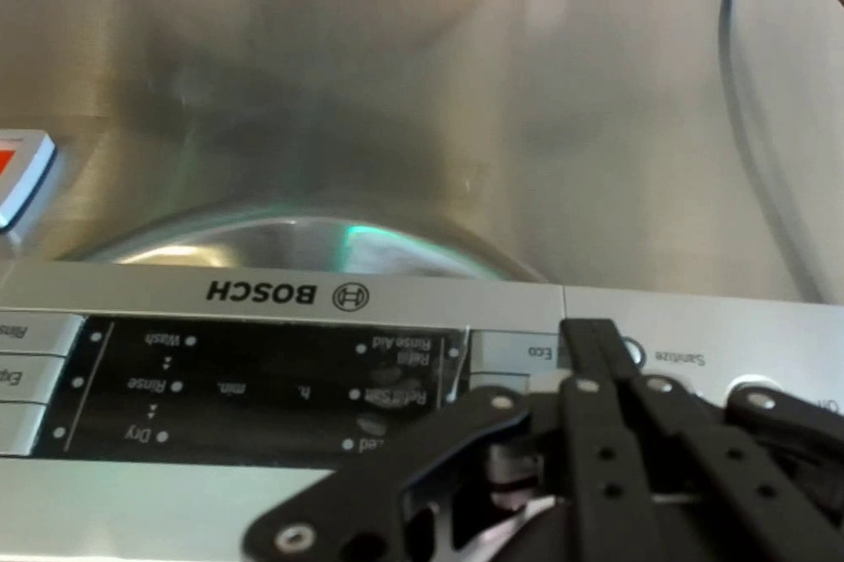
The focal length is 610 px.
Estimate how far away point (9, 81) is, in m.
0.29
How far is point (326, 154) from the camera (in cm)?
27.4
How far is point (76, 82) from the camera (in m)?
0.30
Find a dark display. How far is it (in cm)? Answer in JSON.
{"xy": [220, 393], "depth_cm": 17.9}
